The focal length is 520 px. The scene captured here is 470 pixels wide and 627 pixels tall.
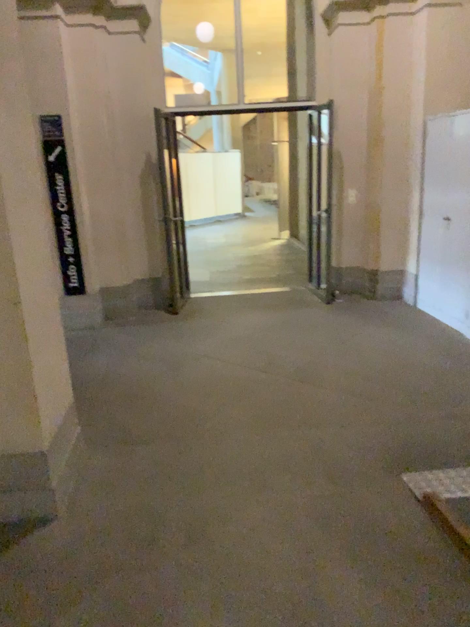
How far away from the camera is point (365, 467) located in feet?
8.87

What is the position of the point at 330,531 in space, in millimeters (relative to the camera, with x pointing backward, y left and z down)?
(-2246, -419, 976)

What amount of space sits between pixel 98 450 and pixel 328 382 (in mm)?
1698

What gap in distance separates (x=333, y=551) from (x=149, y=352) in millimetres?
2756

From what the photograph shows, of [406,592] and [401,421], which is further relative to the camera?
[401,421]

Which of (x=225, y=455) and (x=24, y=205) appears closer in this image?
(x=24, y=205)

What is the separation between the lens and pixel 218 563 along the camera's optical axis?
210 cm

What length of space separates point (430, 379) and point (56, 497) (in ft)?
8.61

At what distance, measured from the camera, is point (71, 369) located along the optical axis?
423cm

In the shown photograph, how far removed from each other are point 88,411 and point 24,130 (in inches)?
75.9

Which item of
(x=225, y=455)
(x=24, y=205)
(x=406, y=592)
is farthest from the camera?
(x=225, y=455)

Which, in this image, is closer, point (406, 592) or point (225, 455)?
point (406, 592)

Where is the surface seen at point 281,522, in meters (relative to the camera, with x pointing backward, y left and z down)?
(-2.33, -0.21, 0.97)

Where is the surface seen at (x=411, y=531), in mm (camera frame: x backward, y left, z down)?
(-2221, -762, 965)

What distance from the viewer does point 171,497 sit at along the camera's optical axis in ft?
8.32

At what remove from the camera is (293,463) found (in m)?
2.78

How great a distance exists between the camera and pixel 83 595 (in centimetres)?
197

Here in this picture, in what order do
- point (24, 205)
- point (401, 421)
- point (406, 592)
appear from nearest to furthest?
1. point (406, 592)
2. point (24, 205)
3. point (401, 421)

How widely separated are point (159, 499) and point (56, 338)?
0.95 m

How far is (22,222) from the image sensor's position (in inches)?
87.8

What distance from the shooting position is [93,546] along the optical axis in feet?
7.31

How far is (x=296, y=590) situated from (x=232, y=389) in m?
1.86

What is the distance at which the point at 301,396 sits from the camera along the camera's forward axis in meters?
3.56
